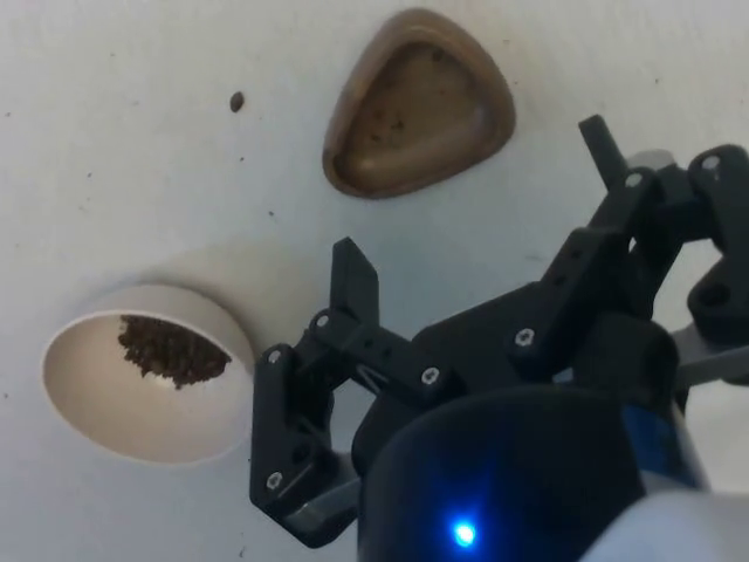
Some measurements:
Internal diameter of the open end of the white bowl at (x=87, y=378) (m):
0.112
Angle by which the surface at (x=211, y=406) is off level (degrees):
62
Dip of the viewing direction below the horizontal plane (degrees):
54
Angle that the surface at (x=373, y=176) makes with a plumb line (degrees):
71
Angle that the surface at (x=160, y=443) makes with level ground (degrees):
72
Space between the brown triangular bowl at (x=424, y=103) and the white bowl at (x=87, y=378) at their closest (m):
0.094
